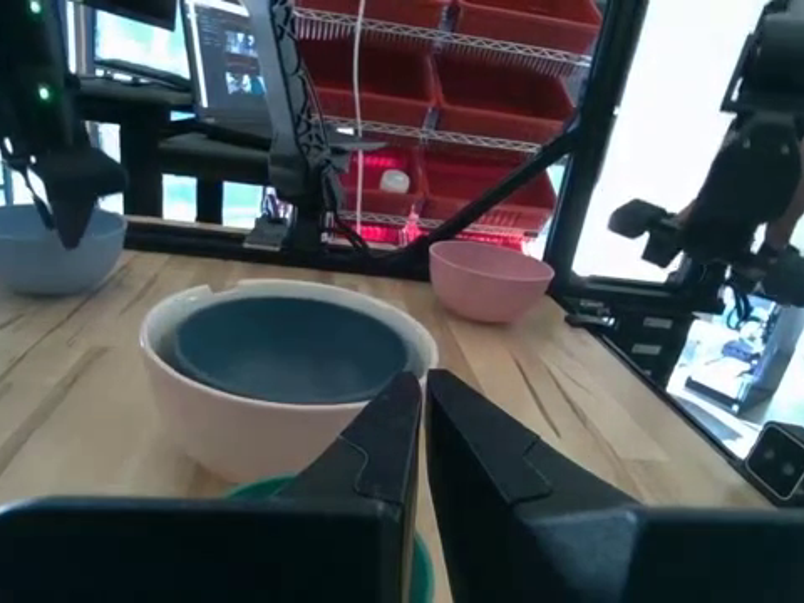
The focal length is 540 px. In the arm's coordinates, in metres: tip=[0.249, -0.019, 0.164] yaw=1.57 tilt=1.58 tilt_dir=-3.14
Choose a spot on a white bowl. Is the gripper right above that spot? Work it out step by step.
White bowl: pixel (278, 411)
Spot straight below the gripper: below the picture
Error right in the picture: about -0.044 m
Error up in the picture: about 0.132 m
Picture right, in the arm's axes = (cos(yaw), sin(yaw)) = (cos(1.57), sin(1.57)) = (0.001, 1.000)
Picture up, in the arm's axes = (-sin(yaw), cos(yaw)) = (-1.000, 0.001)
Move = error right * picture right + error up * picture up = -0.044 * (0.001, 1.000) + 0.132 * (-1.000, 0.001) = (-0.132, -0.044) m
New position = tip + move = (0.249, -0.019) + (-0.132, -0.044) = (0.117, -0.063) m
Length of the move = sqrt((-0.132)^2 + (-0.044)^2) = 0.139 m
Lined up (within 0.02 m)? 0.139 >= 0.02, so no
